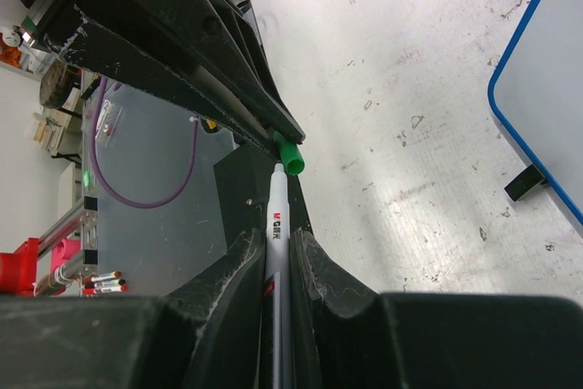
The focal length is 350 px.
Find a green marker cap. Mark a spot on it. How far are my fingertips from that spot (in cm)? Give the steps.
Where the fingertips would meet: pixel (277, 237), depth ≈ 14.9 cm
Green marker cap: pixel (290, 154), depth ≈ 19.2 cm
Forward = object depth - fingertip depth = 19.2 - 14.9 = 4.3 cm
Right of the fingertips ≈ 0.6 cm
Down from the fingertips ≈ -4.0 cm
Straight-line distance = √(forward² + right² + down²) = √(4.3² + 0.6² + (-4.0)²) = 5.9 cm
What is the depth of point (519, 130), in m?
0.260
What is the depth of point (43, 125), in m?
2.571
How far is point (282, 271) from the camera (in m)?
0.119
